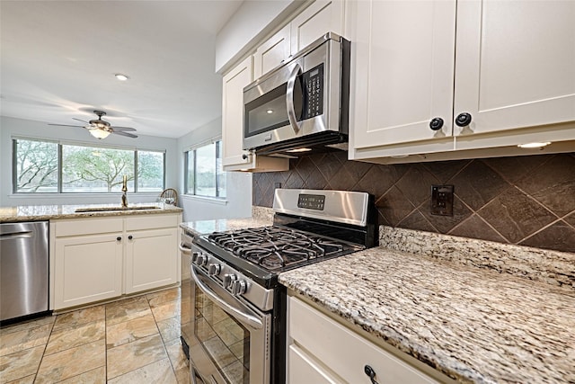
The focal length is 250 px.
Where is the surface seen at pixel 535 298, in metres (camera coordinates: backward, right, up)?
(-0.72, 0.70, -0.30)

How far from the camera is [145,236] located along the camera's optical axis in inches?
107

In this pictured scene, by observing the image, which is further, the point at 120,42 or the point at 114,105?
the point at 114,105

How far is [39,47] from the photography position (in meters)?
2.21

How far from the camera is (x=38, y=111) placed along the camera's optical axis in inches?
164

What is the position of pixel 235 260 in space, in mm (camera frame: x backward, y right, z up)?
(-1084, -220, -291)

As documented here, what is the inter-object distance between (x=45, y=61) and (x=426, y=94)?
3.36m

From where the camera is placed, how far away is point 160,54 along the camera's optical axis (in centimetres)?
231

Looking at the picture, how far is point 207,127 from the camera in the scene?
192 inches

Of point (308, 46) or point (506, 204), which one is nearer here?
point (506, 204)

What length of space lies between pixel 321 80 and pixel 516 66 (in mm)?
645

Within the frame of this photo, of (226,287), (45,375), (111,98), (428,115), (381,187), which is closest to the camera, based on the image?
(428,115)

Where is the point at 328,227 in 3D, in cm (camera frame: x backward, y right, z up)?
(-146, 23, -20)

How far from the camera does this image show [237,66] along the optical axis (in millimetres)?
1898

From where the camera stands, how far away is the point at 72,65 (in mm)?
2521

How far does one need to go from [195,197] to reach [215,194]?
897mm

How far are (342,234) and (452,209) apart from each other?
521mm

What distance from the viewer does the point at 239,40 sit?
175 centimetres

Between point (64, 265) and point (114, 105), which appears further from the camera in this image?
point (114, 105)

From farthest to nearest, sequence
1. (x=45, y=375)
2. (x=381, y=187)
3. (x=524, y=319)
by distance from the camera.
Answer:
(x=45, y=375), (x=381, y=187), (x=524, y=319)

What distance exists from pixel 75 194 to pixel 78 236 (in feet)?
12.7

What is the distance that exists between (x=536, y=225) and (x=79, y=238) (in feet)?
10.5

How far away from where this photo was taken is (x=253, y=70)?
1719 mm
